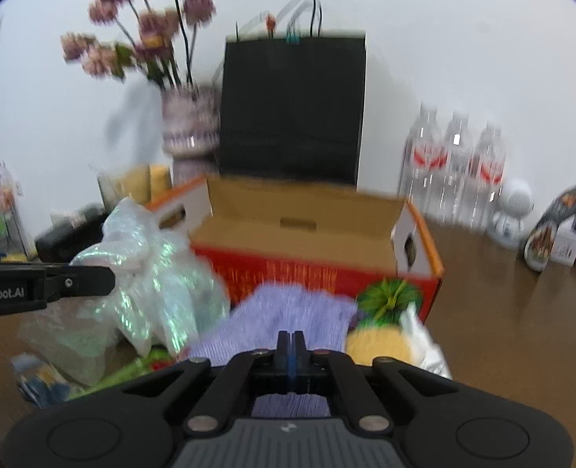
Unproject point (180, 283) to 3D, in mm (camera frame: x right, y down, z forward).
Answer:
(-73, 33, 186)

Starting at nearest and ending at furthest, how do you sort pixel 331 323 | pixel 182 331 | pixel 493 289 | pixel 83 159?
1. pixel 182 331
2. pixel 331 323
3. pixel 493 289
4. pixel 83 159

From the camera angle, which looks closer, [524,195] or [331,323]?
[331,323]

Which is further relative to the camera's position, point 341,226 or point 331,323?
point 341,226

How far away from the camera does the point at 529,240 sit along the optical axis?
401 mm

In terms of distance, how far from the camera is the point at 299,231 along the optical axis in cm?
44.9

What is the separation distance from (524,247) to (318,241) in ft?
1.293

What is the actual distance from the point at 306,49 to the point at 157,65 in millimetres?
306

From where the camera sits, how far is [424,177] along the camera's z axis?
51.0 centimetres

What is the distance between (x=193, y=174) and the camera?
587mm

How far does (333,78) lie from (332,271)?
1.139ft

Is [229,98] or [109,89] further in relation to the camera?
[109,89]

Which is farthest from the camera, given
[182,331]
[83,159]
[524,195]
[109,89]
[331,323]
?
[83,159]

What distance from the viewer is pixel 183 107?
20.15 inches

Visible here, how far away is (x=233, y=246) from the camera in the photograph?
0.408 m

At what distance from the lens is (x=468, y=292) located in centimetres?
31.7

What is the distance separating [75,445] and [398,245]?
0.412m

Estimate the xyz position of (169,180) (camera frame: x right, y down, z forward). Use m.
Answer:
(-0.226, -0.107, 0.525)

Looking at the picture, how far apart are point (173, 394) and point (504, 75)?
67.5cm

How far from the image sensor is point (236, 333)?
0.168 metres

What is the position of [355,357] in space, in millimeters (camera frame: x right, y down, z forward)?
(40, 71, 156)

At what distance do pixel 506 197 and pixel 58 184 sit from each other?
1418 mm

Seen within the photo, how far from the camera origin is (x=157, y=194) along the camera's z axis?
501 millimetres
